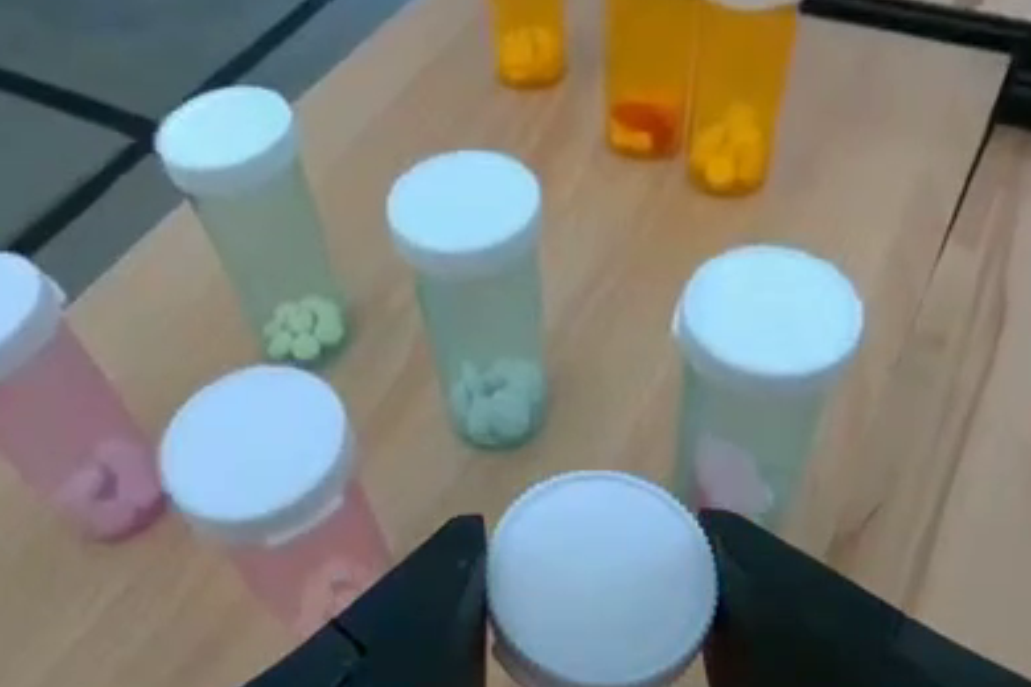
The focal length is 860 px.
Let's figure out how wide the white round cap near (466, 196) is.
1: 2.6 centimeters
2: 1.2 centimeters
3: 0.5 centimeters

1: 2.6 centimeters

If you measured from the camera, would the pink medicine bottle near (255, 447) or the white round cap near (466, 196) be closer?
1: the pink medicine bottle
2: the white round cap

1: the pink medicine bottle

